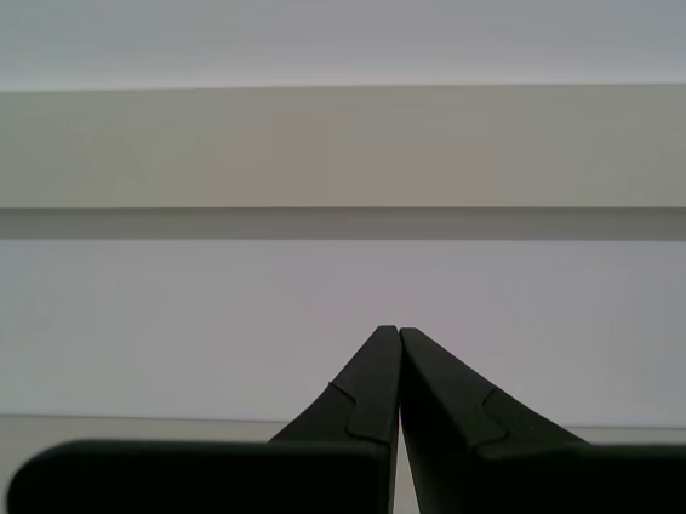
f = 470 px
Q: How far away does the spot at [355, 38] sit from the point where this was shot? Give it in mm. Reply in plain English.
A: The distance between the lens and the spot at [355, 38] is 460 millimetres.
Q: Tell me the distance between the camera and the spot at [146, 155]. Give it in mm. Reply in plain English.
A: The spot at [146, 155] lies at roughly 486 millimetres from the camera.
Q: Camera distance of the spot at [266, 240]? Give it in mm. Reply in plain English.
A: The distance between the camera and the spot at [266, 240] comes out to 555 millimetres.
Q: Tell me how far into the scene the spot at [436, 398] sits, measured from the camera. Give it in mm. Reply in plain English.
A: The estimated depth of the spot at [436, 398] from the camera is 70 millimetres.
